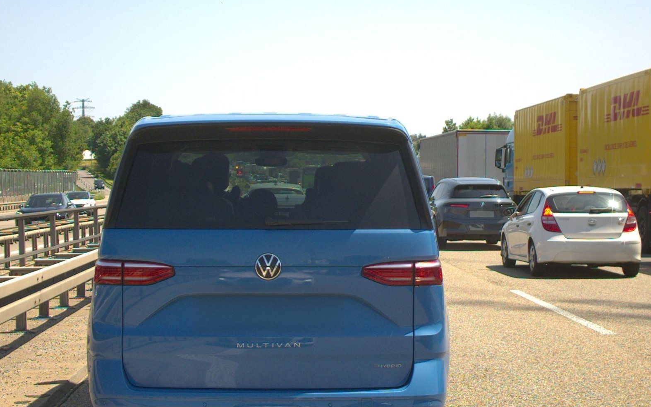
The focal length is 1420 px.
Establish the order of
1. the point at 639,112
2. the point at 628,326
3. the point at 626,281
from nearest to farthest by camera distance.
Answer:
1. the point at 628,326
2. the point at 626,281
3. the point at 639,112

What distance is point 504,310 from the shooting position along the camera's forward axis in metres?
17.1

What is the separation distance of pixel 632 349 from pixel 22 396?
6.03 meters

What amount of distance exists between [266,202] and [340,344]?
0.96m

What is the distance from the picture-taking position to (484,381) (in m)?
11.0

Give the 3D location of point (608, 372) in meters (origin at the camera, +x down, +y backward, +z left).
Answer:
(1.36, -11.48, -2.28)

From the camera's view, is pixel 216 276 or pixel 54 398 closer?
pixel 216 276

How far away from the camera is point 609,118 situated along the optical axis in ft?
116

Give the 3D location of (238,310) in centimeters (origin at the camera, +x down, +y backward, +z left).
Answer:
(52, -700, 43)

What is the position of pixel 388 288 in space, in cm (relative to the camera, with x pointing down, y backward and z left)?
(42, -696, -31)

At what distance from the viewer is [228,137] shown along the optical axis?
7031 millimetres

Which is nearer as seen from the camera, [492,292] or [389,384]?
[389,384]

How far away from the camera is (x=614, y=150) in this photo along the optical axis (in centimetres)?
3475

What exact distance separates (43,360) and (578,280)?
12829 mm

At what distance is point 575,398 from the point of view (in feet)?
33.5

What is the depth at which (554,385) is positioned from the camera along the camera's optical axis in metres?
10.8

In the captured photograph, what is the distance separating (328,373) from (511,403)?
328cm

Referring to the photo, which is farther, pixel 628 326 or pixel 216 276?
pixel 628 326

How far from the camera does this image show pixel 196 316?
6.99 m

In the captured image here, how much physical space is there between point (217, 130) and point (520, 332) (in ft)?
26.8

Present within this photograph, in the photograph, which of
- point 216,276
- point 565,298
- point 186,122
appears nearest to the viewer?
point 216,276

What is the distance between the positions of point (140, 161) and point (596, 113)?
30.8 m

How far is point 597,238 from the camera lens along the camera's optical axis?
74.5ft
